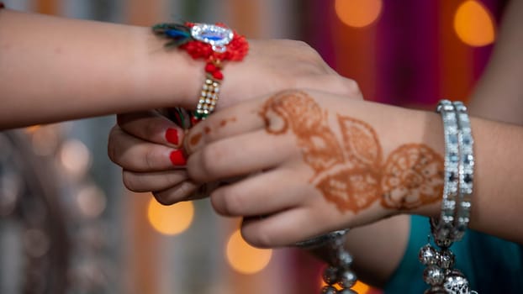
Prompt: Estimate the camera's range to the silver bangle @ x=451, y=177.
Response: The camera is 0.380 meters from the silver bangle @ x=451, y=177.

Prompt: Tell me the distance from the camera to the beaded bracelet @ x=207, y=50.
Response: 0.398 meters from the camera.

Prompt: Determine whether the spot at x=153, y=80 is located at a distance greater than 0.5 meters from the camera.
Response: nope

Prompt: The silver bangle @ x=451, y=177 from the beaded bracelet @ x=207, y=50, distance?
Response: That's roughly 0.123 meters.

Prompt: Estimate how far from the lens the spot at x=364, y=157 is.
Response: Looks like 0.371 meters.

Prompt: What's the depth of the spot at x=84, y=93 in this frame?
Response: I'd estimate 0.389 meters.

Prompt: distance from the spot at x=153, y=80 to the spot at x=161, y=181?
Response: Around 0.056 meters.

